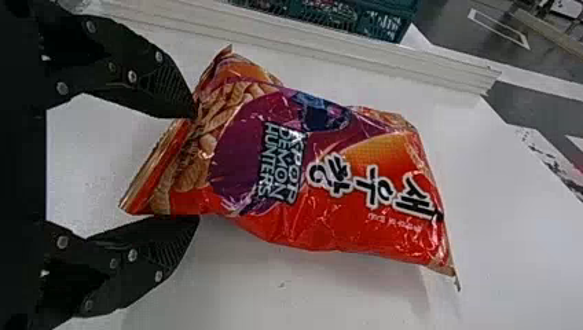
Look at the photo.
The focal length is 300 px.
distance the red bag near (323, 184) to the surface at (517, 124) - 288 centimeters.
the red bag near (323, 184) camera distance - 20 centimeters.
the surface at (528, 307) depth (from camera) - 23 centimeters.
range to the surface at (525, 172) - 37 centimeters.
